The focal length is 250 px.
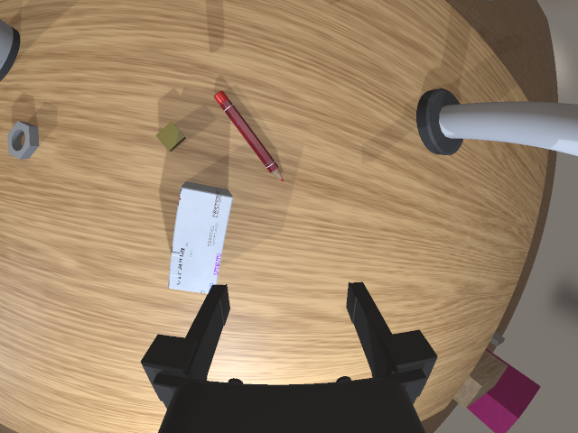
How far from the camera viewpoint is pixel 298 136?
0.773ft

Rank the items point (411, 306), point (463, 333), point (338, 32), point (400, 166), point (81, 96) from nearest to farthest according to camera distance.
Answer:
point (81, 96) → point (338, 32) → point (400, 166) → point (411, 306) → point (463, 333)

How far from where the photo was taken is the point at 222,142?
21.5 cm

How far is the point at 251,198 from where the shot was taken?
235mm

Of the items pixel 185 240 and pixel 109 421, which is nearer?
pixel 185 240

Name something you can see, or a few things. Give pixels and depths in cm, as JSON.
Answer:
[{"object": "box", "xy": [199, 236], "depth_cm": 18.3}, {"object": "pencil", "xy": [247, 133], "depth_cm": 21.1}, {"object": "nut", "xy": [17, 140], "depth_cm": 13.6}, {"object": "cube", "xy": [171, 136], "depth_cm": 18.4}]

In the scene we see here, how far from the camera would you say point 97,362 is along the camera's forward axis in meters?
0.215

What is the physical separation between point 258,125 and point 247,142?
0.019 metres

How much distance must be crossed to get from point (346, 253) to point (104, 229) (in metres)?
0.257

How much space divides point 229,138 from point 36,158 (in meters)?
0.201

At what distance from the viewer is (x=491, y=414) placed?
105.3cm

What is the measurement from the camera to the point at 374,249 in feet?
0.973

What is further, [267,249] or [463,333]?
[463,333]

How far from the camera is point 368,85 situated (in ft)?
0.805

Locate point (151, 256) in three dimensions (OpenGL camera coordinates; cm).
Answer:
(-13.1, -3.8, -21.6)

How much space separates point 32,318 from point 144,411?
0.664 ft

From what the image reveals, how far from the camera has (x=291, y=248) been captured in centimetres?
26.0

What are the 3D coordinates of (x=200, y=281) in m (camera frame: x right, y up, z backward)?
(-0.071, -0.052, -0.191)
